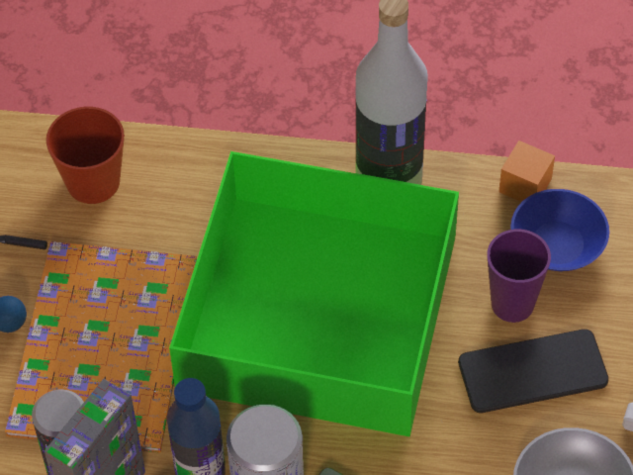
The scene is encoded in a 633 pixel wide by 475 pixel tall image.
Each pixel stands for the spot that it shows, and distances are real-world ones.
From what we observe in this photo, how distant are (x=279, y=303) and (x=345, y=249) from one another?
100mm

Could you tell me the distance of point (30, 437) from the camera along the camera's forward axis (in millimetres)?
2088

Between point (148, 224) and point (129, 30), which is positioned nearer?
point (148, 224)

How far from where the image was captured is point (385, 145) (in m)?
2.153

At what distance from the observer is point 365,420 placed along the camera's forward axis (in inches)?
81.70

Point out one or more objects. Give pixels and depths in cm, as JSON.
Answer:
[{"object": "ball", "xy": [11, 314], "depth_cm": 213.2}, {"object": "bottle", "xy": [195, 431], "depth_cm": 194.8}]

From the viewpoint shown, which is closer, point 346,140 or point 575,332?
point 575,332

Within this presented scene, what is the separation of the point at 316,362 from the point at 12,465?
1.105 ft

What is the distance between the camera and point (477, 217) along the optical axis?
2.236 meters

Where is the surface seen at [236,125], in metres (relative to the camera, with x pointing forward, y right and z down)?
(3.415, -0.136, -0.191)

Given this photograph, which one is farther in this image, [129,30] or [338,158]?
[129,30]

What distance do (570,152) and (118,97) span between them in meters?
0.779

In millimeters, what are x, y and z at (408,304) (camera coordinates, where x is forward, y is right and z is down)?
(2170, 100, 72)

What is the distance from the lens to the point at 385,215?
2210 mm

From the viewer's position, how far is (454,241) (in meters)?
2.215

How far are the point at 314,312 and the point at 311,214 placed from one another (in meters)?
0.128

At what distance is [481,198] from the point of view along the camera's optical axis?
2.250m

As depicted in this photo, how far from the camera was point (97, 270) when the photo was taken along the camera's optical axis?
2.192 m
